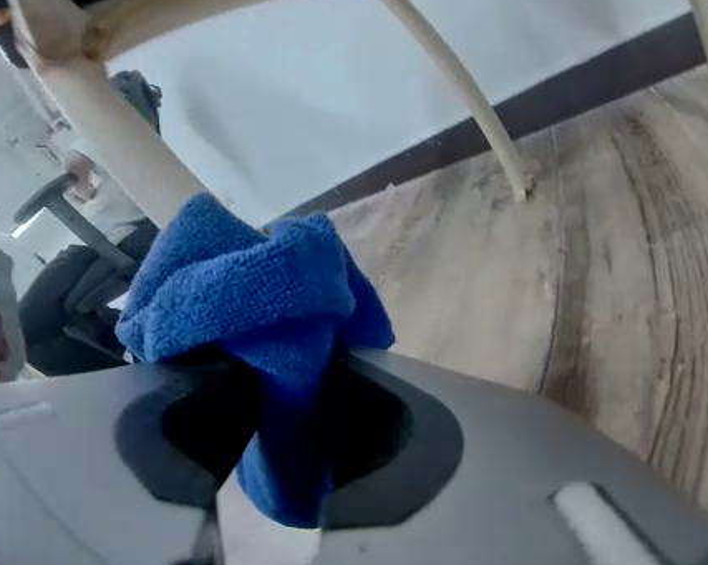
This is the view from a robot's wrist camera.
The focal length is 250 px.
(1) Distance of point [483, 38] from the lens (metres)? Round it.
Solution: I'd estimate 0.29 metres.
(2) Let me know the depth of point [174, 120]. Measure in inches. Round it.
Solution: Depth: 35 inches.
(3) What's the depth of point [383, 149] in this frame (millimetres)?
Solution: Approximately 587 millimetres.
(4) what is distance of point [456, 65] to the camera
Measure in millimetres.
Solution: Roughly 234 millimetres.
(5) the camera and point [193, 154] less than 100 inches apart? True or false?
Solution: True
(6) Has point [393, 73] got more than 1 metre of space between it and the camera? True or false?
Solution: False
